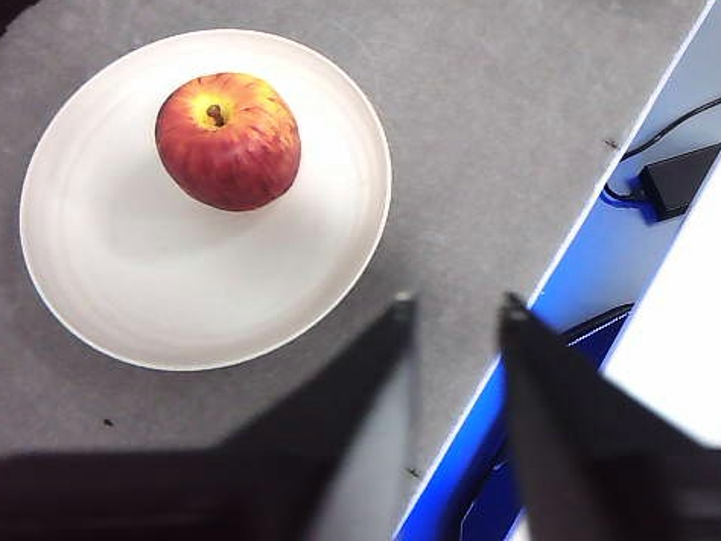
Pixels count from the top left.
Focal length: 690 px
the apple vs the plate at pixel <168, 281> nearer: the apple
the apple aperture needed: 68 millimeters
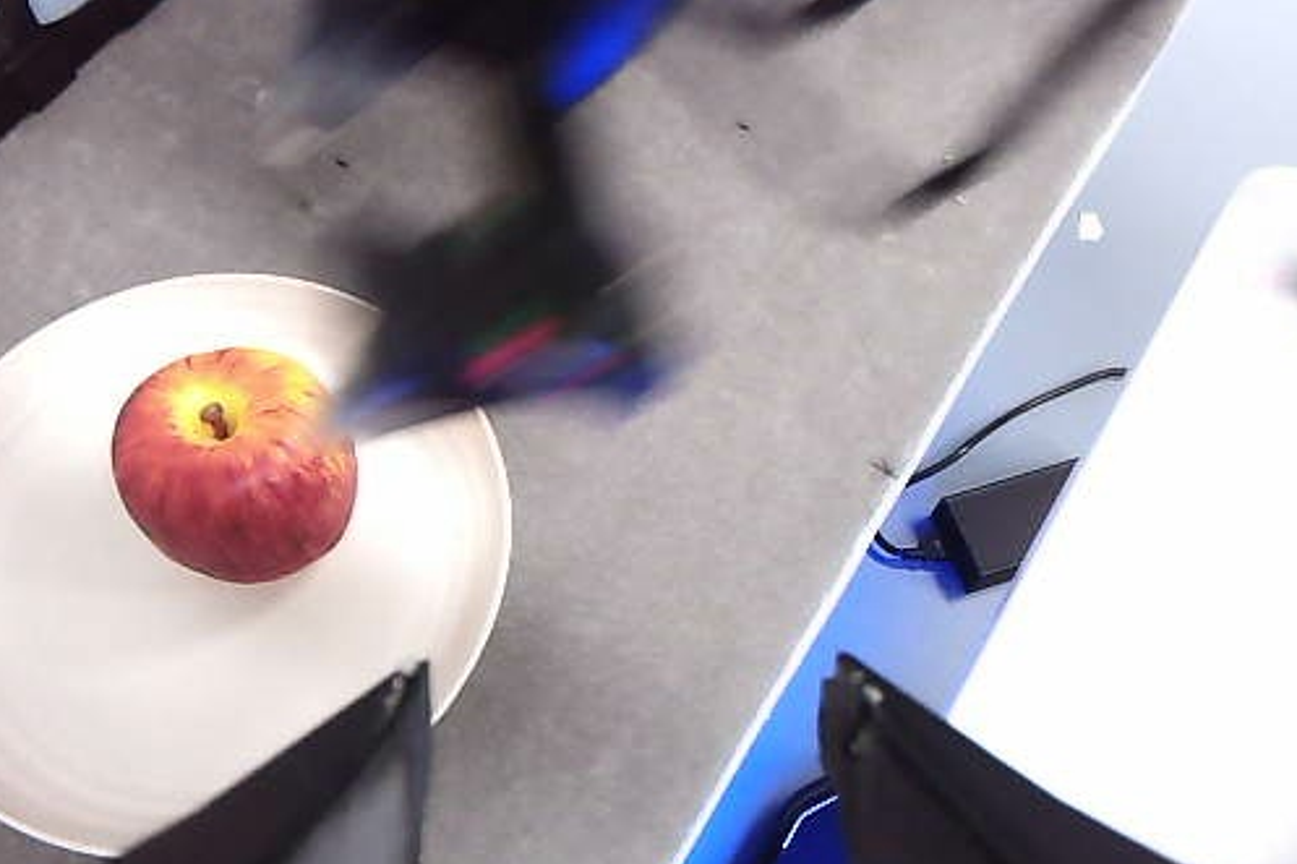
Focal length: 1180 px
the plate at pixel <92, 685> vs the apple nearer: the apple
